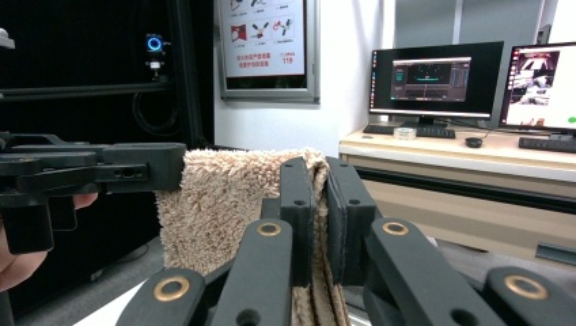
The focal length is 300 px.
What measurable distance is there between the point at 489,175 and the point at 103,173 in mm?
1302

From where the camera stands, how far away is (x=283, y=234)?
6.8cm

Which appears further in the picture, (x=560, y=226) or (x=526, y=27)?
(x=526, y=27)

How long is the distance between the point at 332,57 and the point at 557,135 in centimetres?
103.3

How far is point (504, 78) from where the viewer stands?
1375 mm

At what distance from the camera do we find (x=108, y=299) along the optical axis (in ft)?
4.819

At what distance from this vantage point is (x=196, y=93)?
148.5 cm

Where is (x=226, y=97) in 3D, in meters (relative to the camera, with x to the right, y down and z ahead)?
(-0.352, -0.387, 1.712)

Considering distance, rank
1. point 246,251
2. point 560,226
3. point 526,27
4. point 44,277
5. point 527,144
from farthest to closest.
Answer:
point 526,27, point 44,277, point 527,144, point 560,226, point 246,251

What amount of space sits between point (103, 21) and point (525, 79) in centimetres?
183.2

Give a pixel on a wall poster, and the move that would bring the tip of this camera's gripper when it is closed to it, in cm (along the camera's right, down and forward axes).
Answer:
(268, 33), offset (-10.1, -66.0, 135.5)

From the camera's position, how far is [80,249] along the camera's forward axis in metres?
1.450

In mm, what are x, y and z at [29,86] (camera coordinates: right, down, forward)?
(-940, -283, 1068)

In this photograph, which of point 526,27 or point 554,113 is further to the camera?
point 526,27

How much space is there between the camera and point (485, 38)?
1641 millimetres

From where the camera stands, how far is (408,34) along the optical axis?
1.853 meters

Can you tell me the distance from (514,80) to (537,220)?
2.045 feet

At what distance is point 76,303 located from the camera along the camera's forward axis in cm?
144.4
